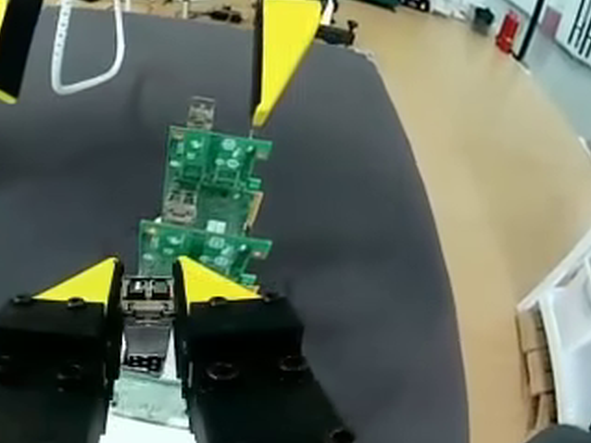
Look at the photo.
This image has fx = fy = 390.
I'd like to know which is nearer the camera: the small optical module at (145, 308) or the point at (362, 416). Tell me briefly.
Closer: the small optical module at (145, 308)

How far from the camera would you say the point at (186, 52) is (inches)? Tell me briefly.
22.4in, roughly.

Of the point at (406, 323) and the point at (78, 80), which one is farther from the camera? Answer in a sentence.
The farther one is the point at (78, 80).

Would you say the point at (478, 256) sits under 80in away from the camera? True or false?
true

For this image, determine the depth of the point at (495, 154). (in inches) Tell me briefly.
Somewhere near 85.8in.

